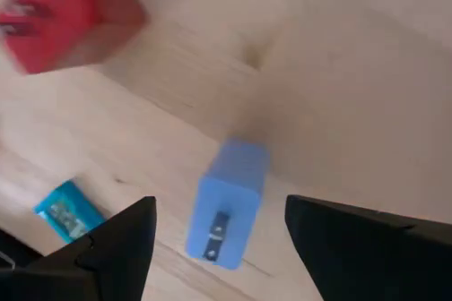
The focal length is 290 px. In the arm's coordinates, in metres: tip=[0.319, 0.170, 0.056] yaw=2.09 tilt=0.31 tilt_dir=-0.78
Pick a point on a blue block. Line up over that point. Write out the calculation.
Blue block: at (224, 215)
Spot straight below the gripper: (233, 190)
Error right in the picture ≈ -0.002 m
Error up in the picture ≈ -0.012 m
Picture right, in the arm's axes = (cos(yaw), sin(yaw)) = (cos(2.09), sin(2.09)) = (-0.496, 0.868)
Picture up, in the arm's axes = (-sin(yaw), cos(yaw)) = (-0.868, -0.496)
Move = error right · picture right + error up · picture up = -0.002 · (-0.496, 0.868) + (-0.012) · (-0.868, -0.496) = (0.011, 0.004) m
Goal = tip + move = (0.319, 0.170) + (0.011, 0.004) = (0.330, 0.174) m
Distance to move = √(0.011² + 0.004²) = 0.012 m
Already lined up (within 0.02 m)? 0.012 < 0.02, so yes
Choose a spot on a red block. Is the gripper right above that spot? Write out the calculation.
Red block: at (58, 32)
Spot straight below the gripper: (233, 190)
Error right in the picture ≈ -0.074 m
Error up in the picture ≈ 0.061 m
Picture right, in the arm's axes = (cos(yaw), sin(yaw)) = (cos(2.09), sin(2.09)) = (-0.496, 0.868)
Picture up, in the arm's axes = (-sin(yaw), cos(yaw)) = (-0.868, -0.496)
Move = error right · picture right + error up · picture up = -0.074 · (-0.496, 0.868) + 0.061 · (-0.868, -0.496) = (-0.016, -0.094) m
Goal = tip + move = (0.319, 0.170) + (-0.016, -0.094) = (0.303, 0.076) m
Distance to move = √((-0.016)² + (-0.094)²) = 0.095 m
Lined up (within 0.02 m)? 0.095 ≥ 0.02, so no
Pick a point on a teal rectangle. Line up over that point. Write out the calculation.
Teal rectangle: at (69, 210)
Spot straight below the gripper: (233, 190)
Error right in the picture ≈ -0.127 m
Error up in the picture ≈ -0.063 m
Picture right, in the arm's axes = (cos(yaw), sin(yaw)) = (cos(2.09), sin(2.09)) = (-0.496, 0.868)
Picture up, in the arm's axes = (-sin(yaw), cos(yaw)) = (-0.868, -0.496)
Move = error right · picture right + error up · picture up = -0.127 · (-0.496, 0.868) + (-0.063) · (-0.868, -0.496) = (0.118, -0.079) m
Goal = tip + move = (0.319, 0.170) + (0.118, -0.079) = (0.437, 0.091) m
Distance to move = √(0.118² + (-0.079)²) = 0.142 m
Already lined up (within 0.02 m)? 0.142 ≥ 0.02, so no
